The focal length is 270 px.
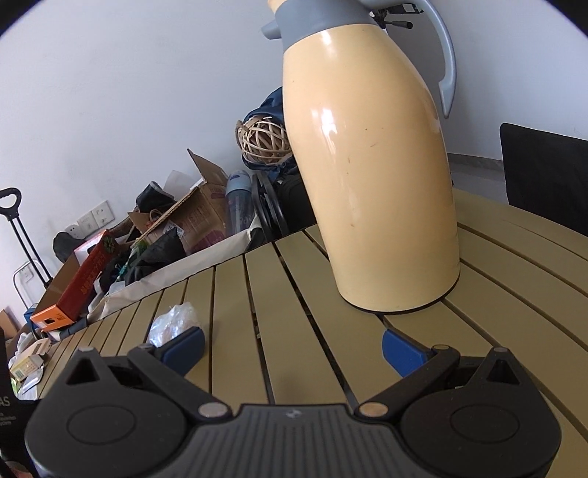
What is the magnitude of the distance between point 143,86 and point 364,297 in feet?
3.552

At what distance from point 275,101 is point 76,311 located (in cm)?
88.3

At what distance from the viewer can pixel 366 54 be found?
0.149 m

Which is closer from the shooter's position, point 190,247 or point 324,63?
point 324,63

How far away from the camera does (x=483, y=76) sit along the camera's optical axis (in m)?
1.247

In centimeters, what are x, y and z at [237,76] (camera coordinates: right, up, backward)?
(-21.6, 70.8, -83.0)

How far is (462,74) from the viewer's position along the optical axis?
1371 millimetres

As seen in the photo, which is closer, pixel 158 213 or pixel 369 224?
pixel 369 224

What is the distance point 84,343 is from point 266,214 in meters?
0.468

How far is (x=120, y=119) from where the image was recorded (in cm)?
78.0

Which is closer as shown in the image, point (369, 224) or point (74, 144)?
point (369, 224)

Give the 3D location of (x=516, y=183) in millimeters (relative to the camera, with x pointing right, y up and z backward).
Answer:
(483, 178, -430)

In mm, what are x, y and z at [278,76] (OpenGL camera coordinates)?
(-67, 719, -860)

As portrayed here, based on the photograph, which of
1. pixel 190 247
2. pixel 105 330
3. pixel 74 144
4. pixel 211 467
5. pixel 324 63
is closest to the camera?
pixel 211 467

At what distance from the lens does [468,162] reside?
178.3cm

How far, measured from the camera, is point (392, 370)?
0.627 feet

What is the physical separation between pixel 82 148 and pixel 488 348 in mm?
1288

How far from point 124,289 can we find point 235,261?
0.283 m

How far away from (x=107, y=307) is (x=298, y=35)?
24.64 inches

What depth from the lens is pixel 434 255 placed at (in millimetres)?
213

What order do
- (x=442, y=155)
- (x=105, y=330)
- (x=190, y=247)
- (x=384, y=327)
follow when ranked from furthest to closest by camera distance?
(x=190, y=247) > (x=105, y=330) > (x=384, y=327) > (x=442, y=155)

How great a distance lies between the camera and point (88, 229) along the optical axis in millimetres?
900

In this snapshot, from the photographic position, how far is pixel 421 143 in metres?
0.173
